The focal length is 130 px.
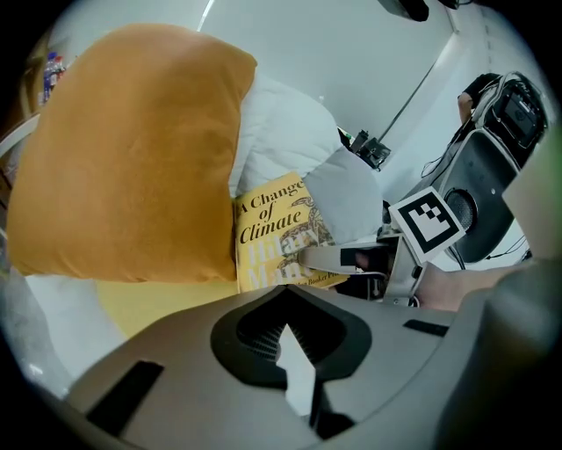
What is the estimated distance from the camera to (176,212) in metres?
0.111

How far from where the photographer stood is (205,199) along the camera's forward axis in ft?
0.460

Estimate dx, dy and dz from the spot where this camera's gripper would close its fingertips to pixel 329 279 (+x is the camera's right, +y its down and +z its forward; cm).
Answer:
(5.4, 2.2, 5.7)

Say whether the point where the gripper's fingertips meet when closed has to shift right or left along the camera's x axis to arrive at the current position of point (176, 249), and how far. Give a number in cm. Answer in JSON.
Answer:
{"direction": "left", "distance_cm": 11.9}

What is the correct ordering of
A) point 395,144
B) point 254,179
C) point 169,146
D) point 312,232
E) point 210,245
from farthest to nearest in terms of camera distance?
point 395,144, point 254,179, point 312,232, point 210,245, point 169,146

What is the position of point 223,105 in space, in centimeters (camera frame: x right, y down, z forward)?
(-9.2, -18.0, 15.1)

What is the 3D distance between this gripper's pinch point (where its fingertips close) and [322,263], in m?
0.055

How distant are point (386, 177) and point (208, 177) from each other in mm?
1842

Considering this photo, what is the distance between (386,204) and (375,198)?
211.9 centimetres

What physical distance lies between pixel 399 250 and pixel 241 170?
0.360 m

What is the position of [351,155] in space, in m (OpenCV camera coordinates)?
(0.190, -0.193, 0.326)

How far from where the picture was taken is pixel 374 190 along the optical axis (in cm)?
30.7

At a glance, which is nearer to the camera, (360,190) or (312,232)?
(312,232)

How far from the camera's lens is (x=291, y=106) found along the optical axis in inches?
11.20

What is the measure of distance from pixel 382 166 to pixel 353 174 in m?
1.282

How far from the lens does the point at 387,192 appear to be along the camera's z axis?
5.355 feet

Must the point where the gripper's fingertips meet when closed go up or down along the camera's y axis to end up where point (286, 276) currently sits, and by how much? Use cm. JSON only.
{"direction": "down", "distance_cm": 2.5}

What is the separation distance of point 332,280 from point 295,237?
3.29 inches

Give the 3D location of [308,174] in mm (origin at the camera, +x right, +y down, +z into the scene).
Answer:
(64, -128, 330)

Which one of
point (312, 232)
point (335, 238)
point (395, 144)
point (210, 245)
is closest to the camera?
point (210, 245)

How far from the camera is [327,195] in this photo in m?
0.303

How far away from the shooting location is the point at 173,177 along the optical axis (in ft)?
0.348

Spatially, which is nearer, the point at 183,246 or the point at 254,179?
the point at 183,246

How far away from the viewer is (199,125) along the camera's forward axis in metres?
0.123

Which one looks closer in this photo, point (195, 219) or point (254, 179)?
point (195, 219)

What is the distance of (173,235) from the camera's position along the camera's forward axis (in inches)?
4.35

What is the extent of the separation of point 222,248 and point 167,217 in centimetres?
8.5
